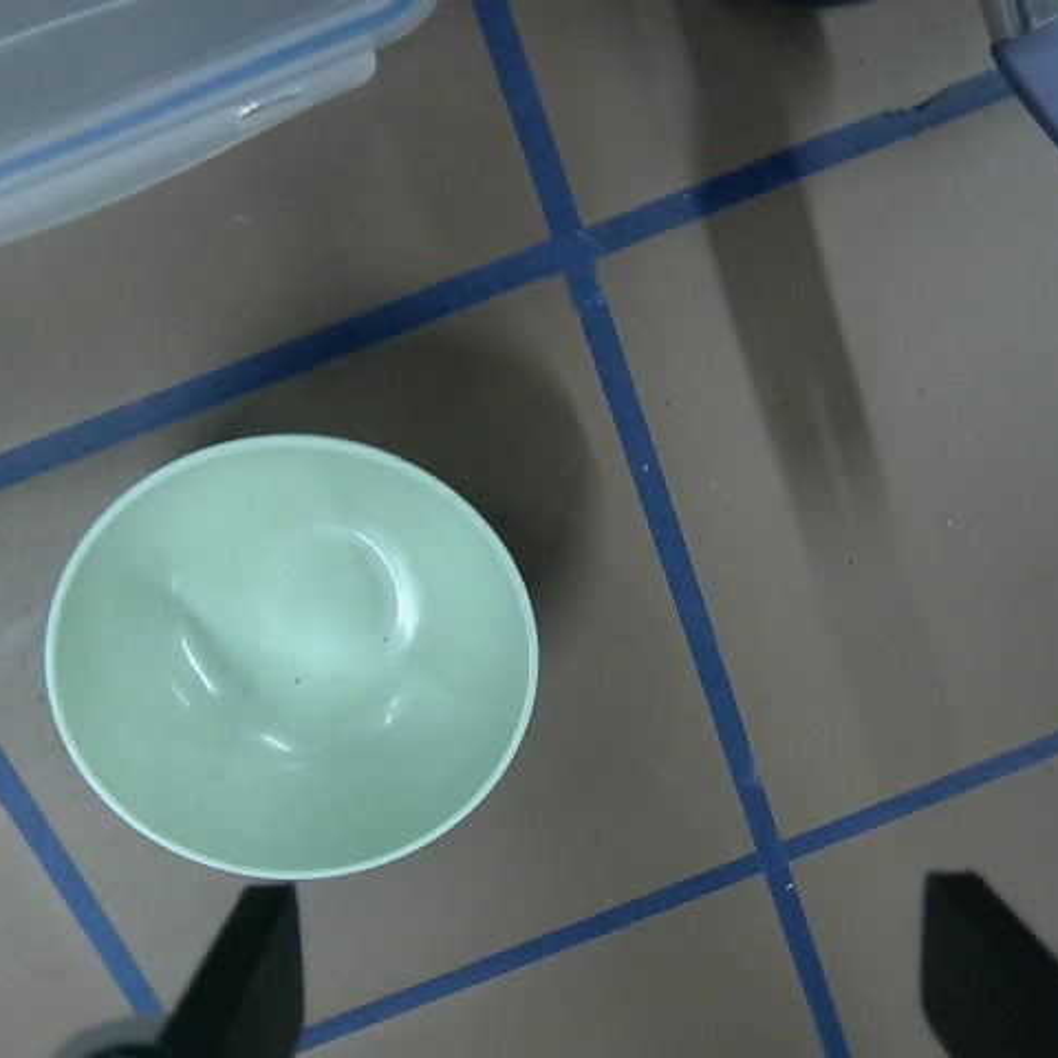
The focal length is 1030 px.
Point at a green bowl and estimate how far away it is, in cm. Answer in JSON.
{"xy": [292, 655], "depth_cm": 33.8}
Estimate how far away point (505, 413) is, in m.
0.330
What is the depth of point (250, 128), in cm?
23.6
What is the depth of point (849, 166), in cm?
32.1
